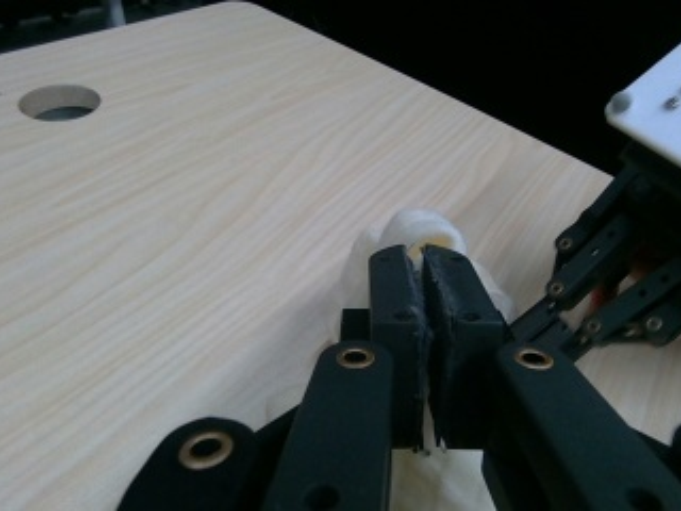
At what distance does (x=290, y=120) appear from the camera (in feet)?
1.184

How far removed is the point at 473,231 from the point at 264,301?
14.4 cm

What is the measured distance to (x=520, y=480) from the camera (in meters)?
0.065

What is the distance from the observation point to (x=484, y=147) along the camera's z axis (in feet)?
1.208

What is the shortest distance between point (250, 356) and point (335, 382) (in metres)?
0.160

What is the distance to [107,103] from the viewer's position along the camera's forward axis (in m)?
0.345

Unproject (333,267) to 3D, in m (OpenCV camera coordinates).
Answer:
(-0.004, 0.007, 0.264)

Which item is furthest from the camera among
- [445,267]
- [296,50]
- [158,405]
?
[296,50]

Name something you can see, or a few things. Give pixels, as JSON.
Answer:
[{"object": "cloth", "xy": [413, 235]}]

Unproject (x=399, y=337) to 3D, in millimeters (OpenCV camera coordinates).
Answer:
(10, 14, 81)

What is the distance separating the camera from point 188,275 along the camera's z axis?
0.247m

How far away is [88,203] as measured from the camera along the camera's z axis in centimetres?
27.4

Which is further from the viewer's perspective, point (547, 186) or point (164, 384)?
point (547, 186)

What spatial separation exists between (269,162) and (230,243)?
0.263ft

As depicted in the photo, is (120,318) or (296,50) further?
(296,50)

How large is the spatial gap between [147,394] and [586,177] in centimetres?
34.2

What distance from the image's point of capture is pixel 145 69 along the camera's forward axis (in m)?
0.386

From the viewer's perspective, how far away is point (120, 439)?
0.189 m
